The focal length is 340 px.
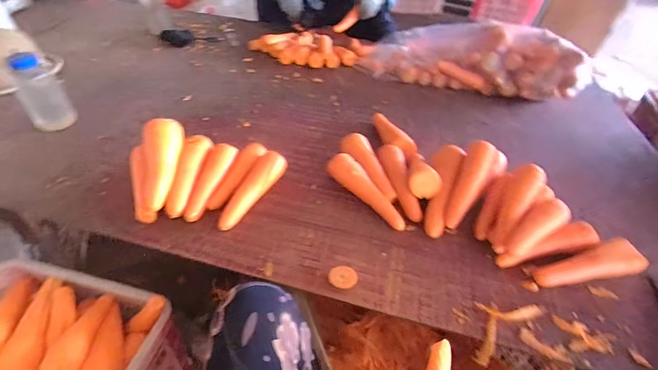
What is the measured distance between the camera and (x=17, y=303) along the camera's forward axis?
1.892 feet

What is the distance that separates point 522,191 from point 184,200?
2.097 ft

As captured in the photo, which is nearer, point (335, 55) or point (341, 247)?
point (341, 247)

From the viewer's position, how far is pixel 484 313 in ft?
1.69

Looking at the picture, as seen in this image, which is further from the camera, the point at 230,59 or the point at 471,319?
the point at 230,59

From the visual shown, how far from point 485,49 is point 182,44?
1028 millimetres

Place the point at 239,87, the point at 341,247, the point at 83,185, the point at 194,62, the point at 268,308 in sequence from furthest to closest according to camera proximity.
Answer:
the point at 194,62 > the point at 239,87 > the point at 83,185 > the point at 341,247 > the point at 268,308

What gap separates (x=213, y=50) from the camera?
1202 millimetres

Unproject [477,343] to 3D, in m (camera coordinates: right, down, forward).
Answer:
(0.217, 0.232, 0.494)

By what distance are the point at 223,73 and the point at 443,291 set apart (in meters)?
0.92

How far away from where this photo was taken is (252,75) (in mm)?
1081

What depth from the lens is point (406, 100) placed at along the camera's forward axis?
1023 mm

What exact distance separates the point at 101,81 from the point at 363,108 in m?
0.77

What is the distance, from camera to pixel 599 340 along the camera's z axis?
0.49 metres

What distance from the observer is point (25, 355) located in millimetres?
507

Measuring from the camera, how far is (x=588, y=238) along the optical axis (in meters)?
0.57

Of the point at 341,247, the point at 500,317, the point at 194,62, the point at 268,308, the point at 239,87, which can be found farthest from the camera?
the point at 194,62

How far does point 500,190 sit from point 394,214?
23.6 centimetres

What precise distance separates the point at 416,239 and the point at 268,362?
1.135ft

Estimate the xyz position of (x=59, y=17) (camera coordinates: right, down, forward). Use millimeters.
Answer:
(-1149, -715, 1438)

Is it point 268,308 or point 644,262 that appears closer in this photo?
point 268,308

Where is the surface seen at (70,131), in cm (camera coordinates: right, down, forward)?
(-63.0, -13.0, 82.0)

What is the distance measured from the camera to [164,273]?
911 mm
